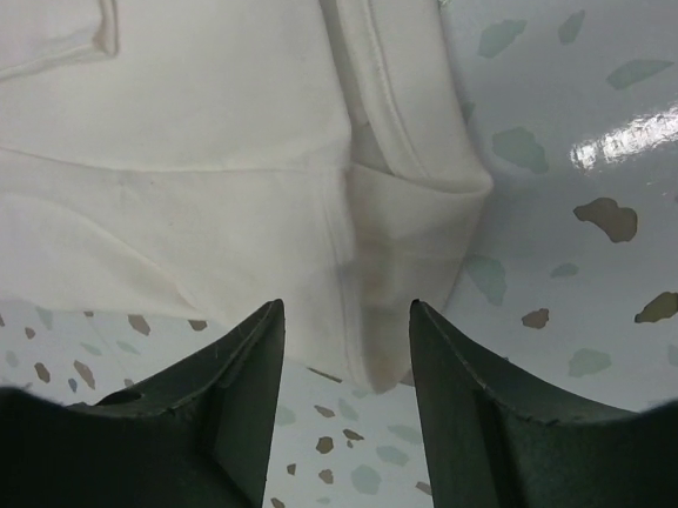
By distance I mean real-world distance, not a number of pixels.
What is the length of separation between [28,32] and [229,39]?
0.095 meters

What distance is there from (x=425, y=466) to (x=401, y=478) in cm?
1.6

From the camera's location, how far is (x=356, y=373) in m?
0.174

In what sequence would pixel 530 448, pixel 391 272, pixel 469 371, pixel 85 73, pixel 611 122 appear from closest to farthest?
pixel 530 448
pixel 469 371
pixel 611 122
pixel 391 272
pixel 85 73

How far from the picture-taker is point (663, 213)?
13.7 centimetres

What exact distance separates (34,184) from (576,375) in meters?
0.250

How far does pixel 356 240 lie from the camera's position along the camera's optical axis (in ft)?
0.528

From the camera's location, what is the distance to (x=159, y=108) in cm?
18.0

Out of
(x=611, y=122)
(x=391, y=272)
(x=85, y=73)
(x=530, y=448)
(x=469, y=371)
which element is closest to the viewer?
(x=530, y=448)

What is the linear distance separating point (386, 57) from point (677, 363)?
0.469 feet

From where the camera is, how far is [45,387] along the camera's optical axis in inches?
11.90

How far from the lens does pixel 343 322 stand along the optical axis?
170 mm

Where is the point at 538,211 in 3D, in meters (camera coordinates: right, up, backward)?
(0.065, 0.014, -0.149)

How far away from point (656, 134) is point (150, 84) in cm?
17.3

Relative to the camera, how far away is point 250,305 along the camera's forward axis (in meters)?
0.188

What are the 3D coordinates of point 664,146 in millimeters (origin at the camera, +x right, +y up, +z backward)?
(94, 31, -129)

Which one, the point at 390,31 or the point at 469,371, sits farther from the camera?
the point at 390,31

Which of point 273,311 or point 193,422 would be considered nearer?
point 193,422

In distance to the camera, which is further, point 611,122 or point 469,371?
point 611,122

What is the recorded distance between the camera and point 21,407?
37 mm

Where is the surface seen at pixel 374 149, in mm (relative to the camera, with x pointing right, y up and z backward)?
(12, 35, -158)

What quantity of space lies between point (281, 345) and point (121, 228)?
10.5 cm

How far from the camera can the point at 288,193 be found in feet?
0.549
